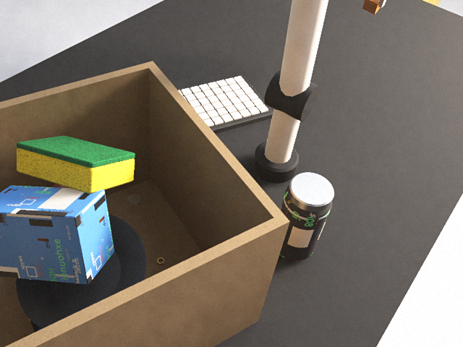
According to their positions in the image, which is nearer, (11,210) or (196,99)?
(11,210)

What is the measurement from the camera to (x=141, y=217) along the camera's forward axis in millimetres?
743

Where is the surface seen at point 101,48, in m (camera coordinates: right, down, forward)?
(-0.272, -0.263, 1.030)

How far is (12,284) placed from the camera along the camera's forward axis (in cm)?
64.8

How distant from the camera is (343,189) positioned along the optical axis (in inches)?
32.70

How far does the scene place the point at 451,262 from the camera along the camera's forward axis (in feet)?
6.21

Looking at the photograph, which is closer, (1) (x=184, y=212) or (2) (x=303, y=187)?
(2) (x=303, y=187)

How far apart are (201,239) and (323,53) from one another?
59.9cm

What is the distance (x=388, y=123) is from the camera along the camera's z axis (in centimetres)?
96.0

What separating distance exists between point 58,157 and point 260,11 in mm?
822

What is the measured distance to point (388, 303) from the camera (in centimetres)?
69.1

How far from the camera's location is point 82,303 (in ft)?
1.79

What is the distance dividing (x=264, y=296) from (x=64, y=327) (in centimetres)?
27.0

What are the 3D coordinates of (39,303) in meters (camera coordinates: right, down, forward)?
(-0.211, 0.143, 0.540)

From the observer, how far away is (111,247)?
1.772 feet

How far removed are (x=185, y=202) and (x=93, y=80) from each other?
0.682ft

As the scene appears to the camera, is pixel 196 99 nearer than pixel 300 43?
No
